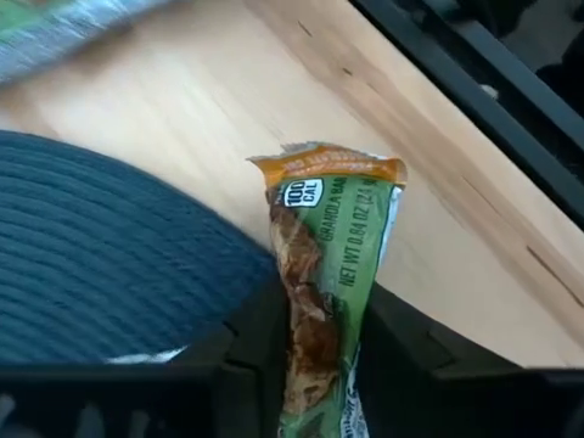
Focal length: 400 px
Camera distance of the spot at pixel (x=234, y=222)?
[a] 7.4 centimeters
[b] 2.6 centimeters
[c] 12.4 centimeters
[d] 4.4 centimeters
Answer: c
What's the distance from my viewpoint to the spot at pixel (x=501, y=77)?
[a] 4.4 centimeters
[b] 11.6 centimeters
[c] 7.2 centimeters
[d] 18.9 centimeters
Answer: b
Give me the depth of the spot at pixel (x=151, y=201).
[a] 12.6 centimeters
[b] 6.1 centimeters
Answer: a
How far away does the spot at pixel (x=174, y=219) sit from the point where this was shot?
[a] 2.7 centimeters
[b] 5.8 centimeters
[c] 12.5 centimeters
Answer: c
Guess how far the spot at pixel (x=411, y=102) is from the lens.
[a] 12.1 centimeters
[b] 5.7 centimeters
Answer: a
